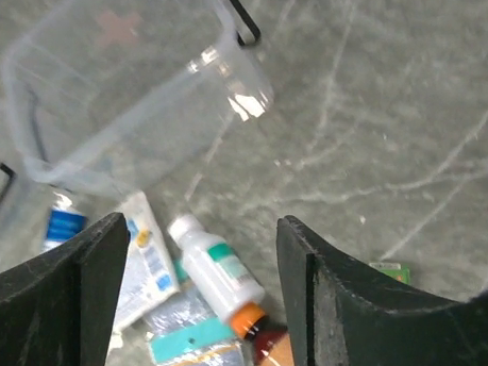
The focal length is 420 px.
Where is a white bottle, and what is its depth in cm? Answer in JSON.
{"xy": [224, 282], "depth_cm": 34.4}
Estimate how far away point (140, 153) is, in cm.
38.6
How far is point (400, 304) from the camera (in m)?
0.066
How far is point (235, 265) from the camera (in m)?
0.352
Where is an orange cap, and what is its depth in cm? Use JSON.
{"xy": [246, 317], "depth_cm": 33.5}
